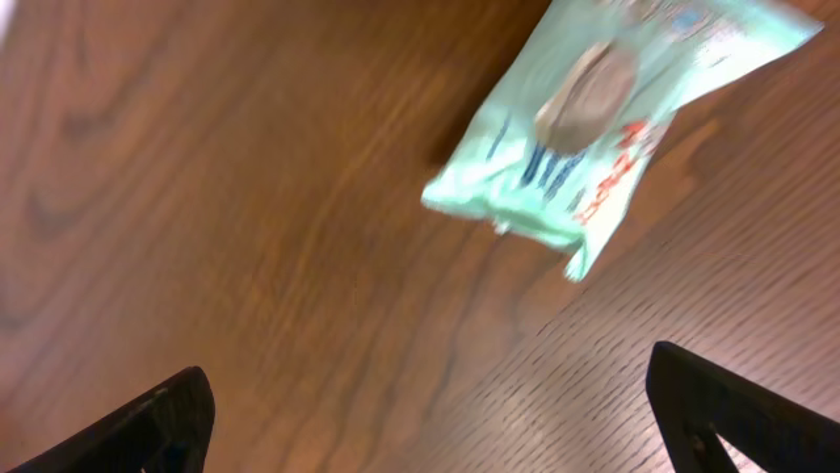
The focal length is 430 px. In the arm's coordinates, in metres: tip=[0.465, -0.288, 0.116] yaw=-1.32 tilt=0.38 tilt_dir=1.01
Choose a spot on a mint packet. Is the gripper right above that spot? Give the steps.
Mint packet: at (622, 58)
Where the gripper would land: (482, 267)
Error right in the image ~ 0.052 m
Error up in the image ~ 0.089 m
Image right, in the arm's axes = (cos(yaw), sin(yaw)) = (cos(-1.32), sin(-1.32)) = (0.248, -0.969)
Image up, in the arm's axes = (-sin(yaw), cos(yaw)) = (0.969, 0.248)
Move = error right * image right + error up * image up = 0.052 * (0.248, -0.969) + 0.089 * (0.969, 0.248) = (0.099, -0.028) m
Target = tip + move = (0.465, -0.288) + (0.099, -0.028) = (0.564, -0.316) m
Distance to move = sqrt(0.099**2 + (-0.028)**2) = 0.103 m
Lined up (within 0.02 m)? 0.103 >= 0.02, so no
